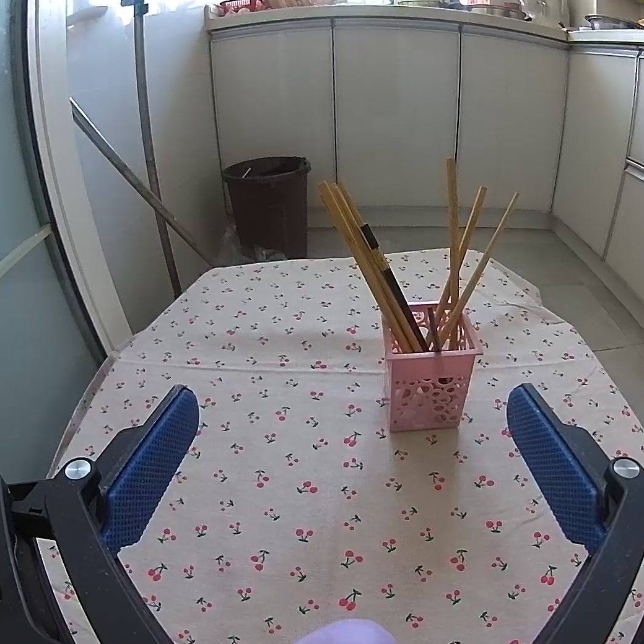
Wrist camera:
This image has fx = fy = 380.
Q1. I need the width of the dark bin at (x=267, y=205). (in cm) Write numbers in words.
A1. Twenty-two centimetres.

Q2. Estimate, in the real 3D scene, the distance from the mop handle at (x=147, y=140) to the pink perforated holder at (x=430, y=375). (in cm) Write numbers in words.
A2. Sixty-three centimetres.

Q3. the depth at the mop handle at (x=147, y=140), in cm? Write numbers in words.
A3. Fifty-nine centimetres.

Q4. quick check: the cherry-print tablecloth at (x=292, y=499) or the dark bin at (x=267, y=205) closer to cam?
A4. The cherry-print tablecloth.

